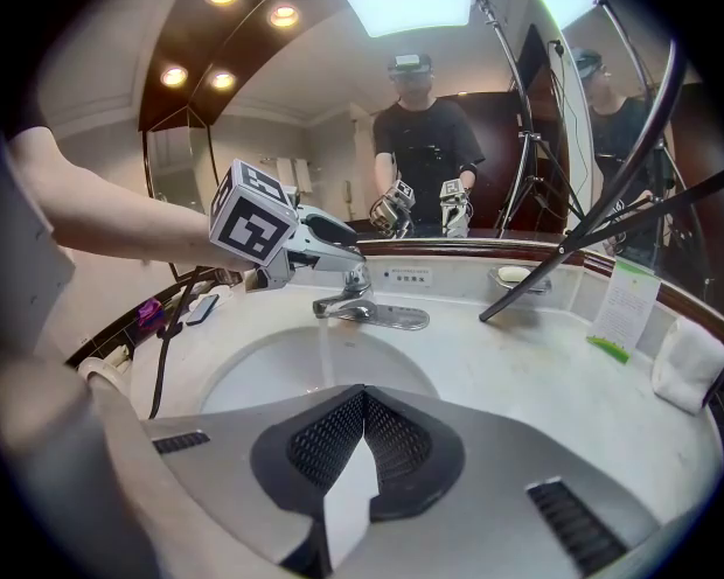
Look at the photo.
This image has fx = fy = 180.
The estimated distance from the point at (260, 185) to the spout at (336, 305) is 19 cm.
Comparing the spout at (336, 305) and the point at (399, 148), the smaller distance from the camera belongs to the spout at (336, 305).
The z-distance from the camera to the point at (432, 285) is 37 cm.
Comparing the point at (313, 291) with the sink basin at (258, 371), the nearer to the camera is the sink basin at (258, 371).
The direct distance between the sink basin at (258, 371) and the point at (313, 291) works out to 29 cm.
